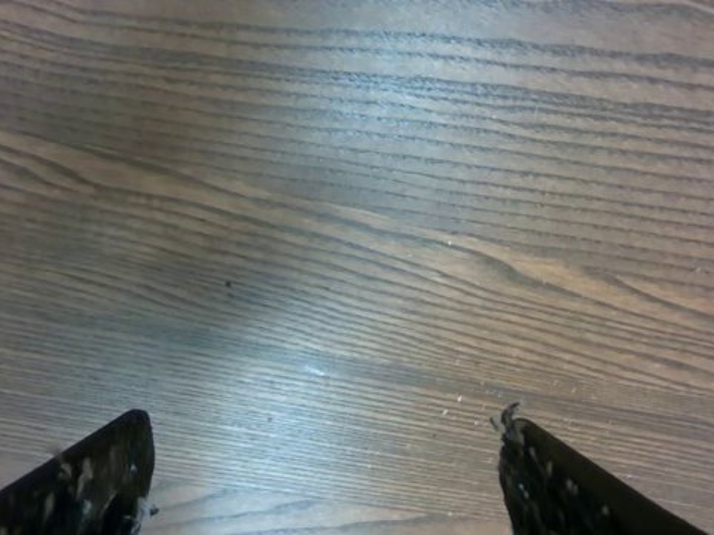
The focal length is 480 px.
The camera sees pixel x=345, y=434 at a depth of 26 cm.
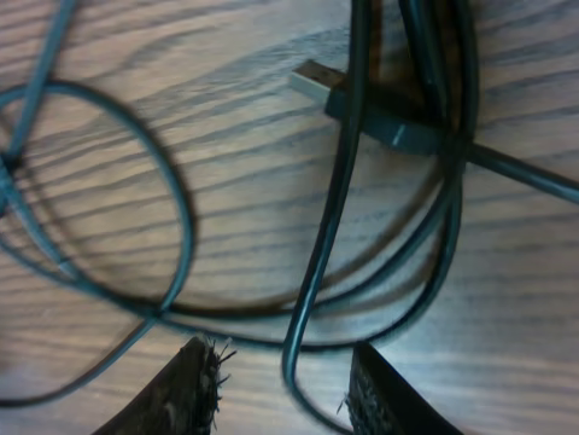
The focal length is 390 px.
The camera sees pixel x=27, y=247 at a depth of 17 cm.
